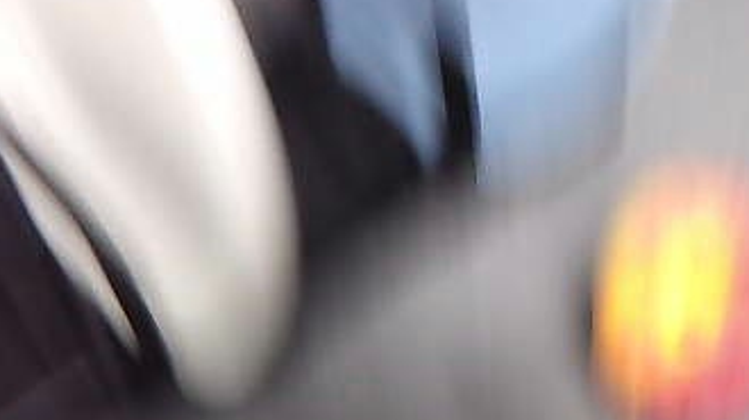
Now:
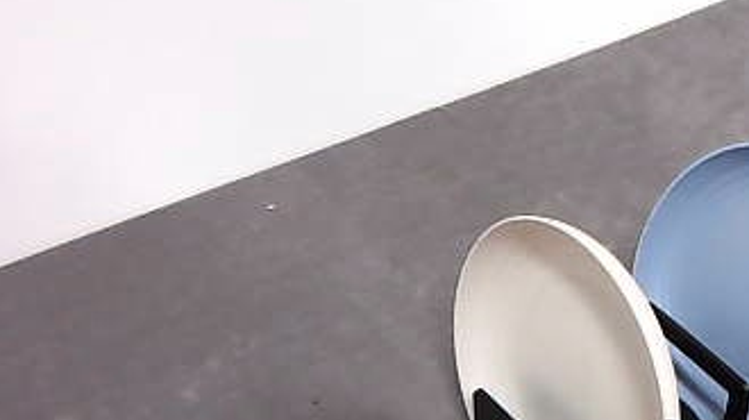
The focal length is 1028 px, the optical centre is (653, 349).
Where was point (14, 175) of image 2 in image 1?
out of view
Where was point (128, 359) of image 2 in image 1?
out of view
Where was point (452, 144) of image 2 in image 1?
out of view
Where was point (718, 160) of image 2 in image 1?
out of view
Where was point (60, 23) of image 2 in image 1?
out of view
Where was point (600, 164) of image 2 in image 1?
out of view
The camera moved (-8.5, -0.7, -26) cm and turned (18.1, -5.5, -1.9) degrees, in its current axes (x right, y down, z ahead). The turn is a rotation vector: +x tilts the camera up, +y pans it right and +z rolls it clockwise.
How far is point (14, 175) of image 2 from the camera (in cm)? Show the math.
Match in image 1: out of view, so can't triangulate
Depth by eye: about 79.3 cm
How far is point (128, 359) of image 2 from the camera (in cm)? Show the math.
Match in image 1: out of view, so can't triangulate
Depth by eye: about 75.3 cm
